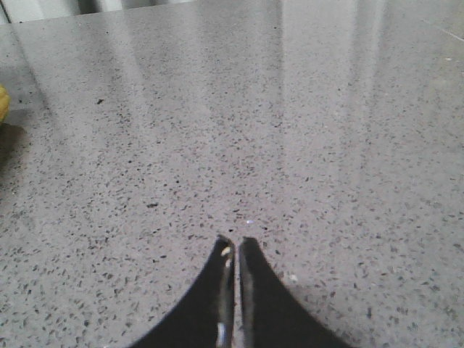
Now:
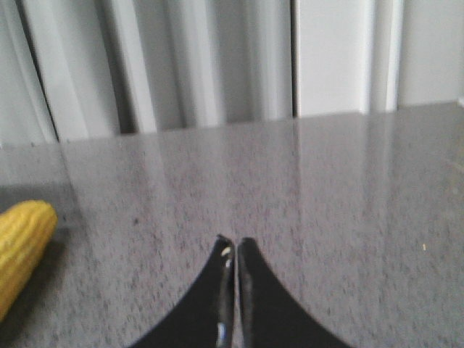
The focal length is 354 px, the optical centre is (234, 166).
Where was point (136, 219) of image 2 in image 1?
[100, 99]
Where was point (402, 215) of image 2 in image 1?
[391, 85]
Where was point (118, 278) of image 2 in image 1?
[82, 156]
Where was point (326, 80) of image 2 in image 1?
out of view
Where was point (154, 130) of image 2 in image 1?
[119, 9]
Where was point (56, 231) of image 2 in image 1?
[10, 113]
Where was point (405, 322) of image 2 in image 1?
[386, 185]
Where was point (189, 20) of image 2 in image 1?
out of view
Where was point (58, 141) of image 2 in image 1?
[9, 22]
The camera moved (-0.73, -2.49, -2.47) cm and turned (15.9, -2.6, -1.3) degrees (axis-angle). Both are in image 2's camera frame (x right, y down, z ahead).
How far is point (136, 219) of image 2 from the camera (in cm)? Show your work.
Match in image 1: (100, 99)
Lens distortion: small
Without the rotation = (100, 99) rotated by (-15.9, 2.6, 1.3) degrees = (120, 196)
Parallax in y = 196 − 219 = -23 px
Pixels from centre = 196 − 166 = 30 px
Depth = (focal length × move down − pixels from centre × move ahead) / parallax = (354 × (-2.49) − 30 × (-2.47)) / (-23) = (-881.46 − (-74.1)) / (-23) = -807.36 / (-23) = 35.1 cm
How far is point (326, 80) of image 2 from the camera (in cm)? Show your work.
Match in image 1: out of view, so can't triangulate
Estimated depth ≈ 67.7 cm
